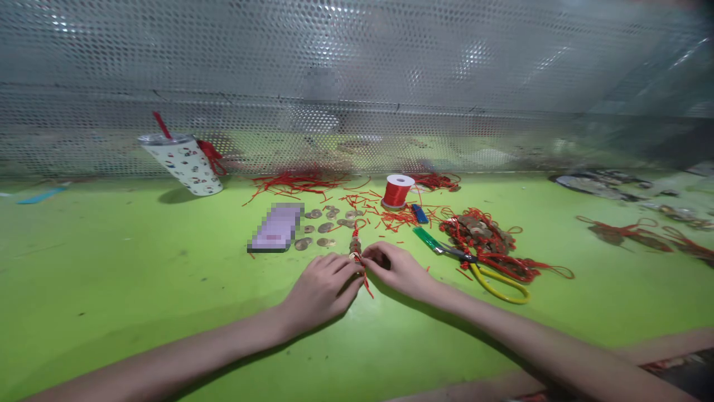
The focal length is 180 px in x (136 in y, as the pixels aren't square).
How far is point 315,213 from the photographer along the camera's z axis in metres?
0.430

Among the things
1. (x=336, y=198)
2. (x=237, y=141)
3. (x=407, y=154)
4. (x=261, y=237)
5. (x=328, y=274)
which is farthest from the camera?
(x=407, y=154)

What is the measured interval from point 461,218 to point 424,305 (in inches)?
10.50

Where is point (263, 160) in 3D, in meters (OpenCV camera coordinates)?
(-0.353, -0.193, 0.641)

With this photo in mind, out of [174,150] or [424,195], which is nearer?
[174,150]

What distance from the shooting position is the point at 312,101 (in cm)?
49.8

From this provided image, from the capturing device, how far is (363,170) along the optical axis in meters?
0.629

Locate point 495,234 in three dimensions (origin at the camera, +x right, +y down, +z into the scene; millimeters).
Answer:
(300, 100, 388)

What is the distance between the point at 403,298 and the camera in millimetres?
255

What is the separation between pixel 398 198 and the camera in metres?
0.463

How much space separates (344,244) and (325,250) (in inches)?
1.60

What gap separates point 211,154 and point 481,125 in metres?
0.834

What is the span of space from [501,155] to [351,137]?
73.8 cm

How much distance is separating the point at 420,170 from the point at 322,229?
497 millimetres

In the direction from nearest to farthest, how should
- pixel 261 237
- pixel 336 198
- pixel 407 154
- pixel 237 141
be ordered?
1. pixel 261 237
2. pixel 336 198
3. pixel 237 141
4. pixel 407 154

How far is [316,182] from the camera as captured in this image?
0.549 metres

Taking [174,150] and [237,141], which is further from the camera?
[237,141]

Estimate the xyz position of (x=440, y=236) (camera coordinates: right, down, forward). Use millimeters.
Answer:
(179, 105, 392)

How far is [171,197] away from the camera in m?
0.455

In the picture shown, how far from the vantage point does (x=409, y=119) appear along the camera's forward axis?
1.932 feet

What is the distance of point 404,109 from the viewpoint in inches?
20.52

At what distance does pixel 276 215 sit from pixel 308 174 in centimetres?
24.6

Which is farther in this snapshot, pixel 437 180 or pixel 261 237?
pixel 437 180
